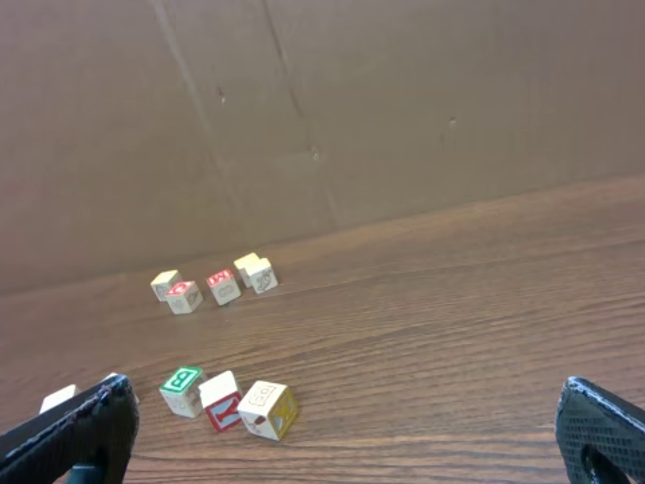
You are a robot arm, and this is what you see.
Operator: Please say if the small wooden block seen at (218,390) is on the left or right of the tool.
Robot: left
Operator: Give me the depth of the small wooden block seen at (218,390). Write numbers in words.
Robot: three hundred fifty-seven millimetres
